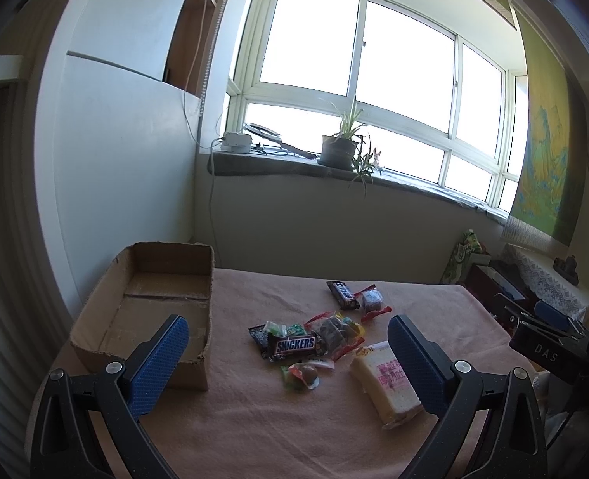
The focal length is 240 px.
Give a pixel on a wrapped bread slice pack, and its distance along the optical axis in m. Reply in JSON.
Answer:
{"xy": [386, 381], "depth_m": 0.231}

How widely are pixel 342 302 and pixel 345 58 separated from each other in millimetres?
1651

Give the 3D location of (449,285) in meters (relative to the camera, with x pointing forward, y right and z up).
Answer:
(0.538, 0.418, -0.121)

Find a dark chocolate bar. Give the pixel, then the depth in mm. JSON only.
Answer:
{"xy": [342, 295], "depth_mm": 419}

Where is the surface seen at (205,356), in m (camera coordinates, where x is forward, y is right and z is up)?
(0.202, -0.087, -0.114)

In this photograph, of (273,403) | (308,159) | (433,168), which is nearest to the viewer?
(273,403)

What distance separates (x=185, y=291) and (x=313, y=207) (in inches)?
23.11

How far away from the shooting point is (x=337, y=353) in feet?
0.999

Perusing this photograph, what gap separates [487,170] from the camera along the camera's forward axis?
162.8cm

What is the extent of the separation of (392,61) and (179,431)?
2083mm

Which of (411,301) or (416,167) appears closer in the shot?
(411,301)

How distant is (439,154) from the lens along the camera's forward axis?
1.593m

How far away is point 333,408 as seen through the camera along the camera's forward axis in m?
0.224

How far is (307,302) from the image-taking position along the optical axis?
0.412 m

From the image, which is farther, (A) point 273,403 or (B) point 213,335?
(B) point 213,335

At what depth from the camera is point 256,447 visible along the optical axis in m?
0.166

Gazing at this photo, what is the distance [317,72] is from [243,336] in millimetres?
1637

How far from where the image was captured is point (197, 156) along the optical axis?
76.4 centimetres

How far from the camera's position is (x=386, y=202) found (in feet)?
2.866

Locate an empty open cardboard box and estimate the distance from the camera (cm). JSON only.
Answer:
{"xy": [153, 300], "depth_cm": 33.2}
